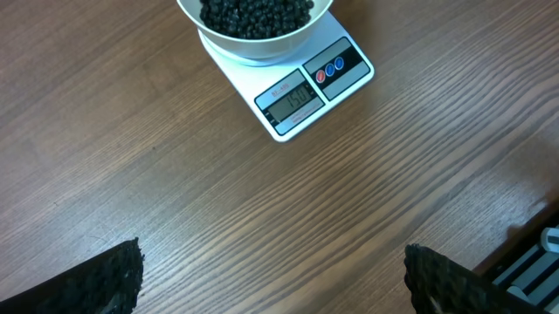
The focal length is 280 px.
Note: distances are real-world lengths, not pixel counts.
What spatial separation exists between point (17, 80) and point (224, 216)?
12.53 inches

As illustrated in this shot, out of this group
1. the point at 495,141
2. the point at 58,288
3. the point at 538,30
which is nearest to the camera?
the point at 58,288

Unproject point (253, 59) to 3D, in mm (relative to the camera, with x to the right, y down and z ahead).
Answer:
(-30, -107, 309)

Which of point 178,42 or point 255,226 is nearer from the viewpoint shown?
point 255,226

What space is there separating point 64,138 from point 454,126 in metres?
0.483

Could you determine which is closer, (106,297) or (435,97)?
(106,297)

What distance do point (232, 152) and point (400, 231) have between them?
21.9cm

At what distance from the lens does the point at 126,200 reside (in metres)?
0.333

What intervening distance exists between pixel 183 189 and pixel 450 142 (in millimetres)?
329

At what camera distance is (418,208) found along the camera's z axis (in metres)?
0.334

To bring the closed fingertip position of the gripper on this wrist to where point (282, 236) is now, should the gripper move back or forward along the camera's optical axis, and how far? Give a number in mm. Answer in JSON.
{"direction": "forward", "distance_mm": 233}

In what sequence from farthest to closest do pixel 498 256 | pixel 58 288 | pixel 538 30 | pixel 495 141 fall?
1. pixel 538 30
2. pixel 495 141
3. pixel 498 256
4. pixel 58 288

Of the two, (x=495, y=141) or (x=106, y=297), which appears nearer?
(x=106, y=297)

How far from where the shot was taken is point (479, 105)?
0.356 meters

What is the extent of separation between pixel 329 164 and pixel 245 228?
0.408ft

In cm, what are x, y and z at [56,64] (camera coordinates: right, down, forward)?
(-28.9, -12.0, 36.1)

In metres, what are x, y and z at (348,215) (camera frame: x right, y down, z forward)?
(0.079, 0.067, 0.332)

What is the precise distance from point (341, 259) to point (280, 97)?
0.658 feet

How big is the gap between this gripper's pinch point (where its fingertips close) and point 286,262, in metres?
0.243

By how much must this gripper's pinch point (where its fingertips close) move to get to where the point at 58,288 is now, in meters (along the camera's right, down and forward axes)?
(-0.048, -0.005, -0.033)

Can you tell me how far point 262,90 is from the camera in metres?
0.333

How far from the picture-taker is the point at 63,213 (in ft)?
1.081

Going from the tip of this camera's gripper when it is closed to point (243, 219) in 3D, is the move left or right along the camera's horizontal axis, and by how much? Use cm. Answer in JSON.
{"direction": "left", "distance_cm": 4.3}

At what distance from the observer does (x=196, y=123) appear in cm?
34.9

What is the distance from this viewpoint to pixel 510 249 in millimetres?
327

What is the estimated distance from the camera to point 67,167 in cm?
33.9

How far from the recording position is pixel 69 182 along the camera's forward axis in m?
0.336
